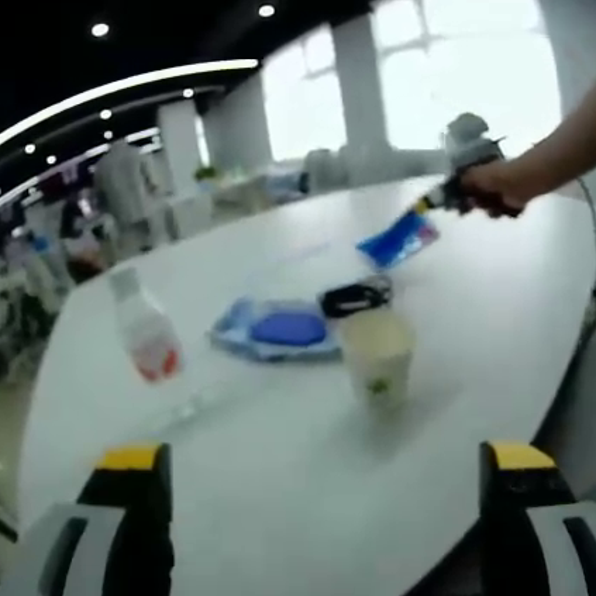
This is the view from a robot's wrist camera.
Q1. What's the camera's distance to the paper cup (cm)? Roughly is fine.
A1. About 29 cm

Q2. Whats the length of the paper cup
[cm] Roughly is fine.
A2. About 10 cm

Q3. Could you tell me the width of the paper cup (cm)? Roughly is fine.
A3. About 6 cm

